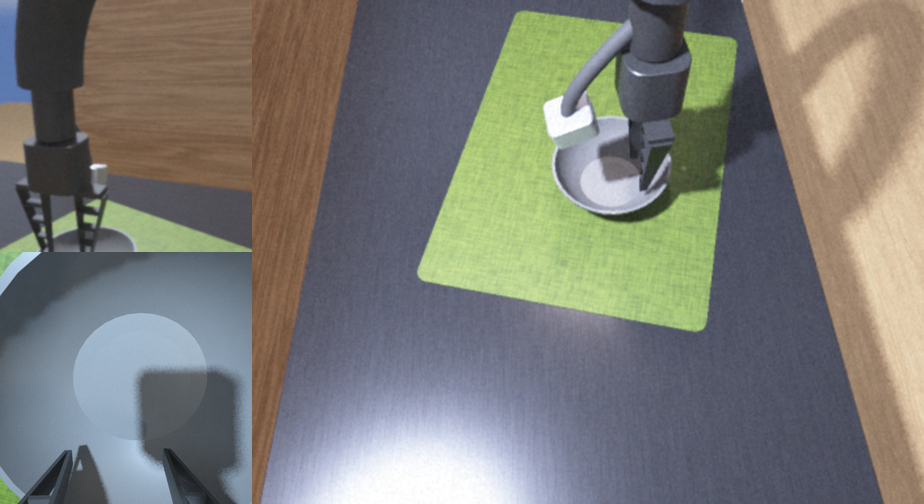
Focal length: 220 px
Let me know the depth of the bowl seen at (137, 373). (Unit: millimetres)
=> roughly 110 mm
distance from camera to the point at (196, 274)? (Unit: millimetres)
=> roughly 82 mm
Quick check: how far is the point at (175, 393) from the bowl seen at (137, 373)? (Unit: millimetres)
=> roughly 22 mm
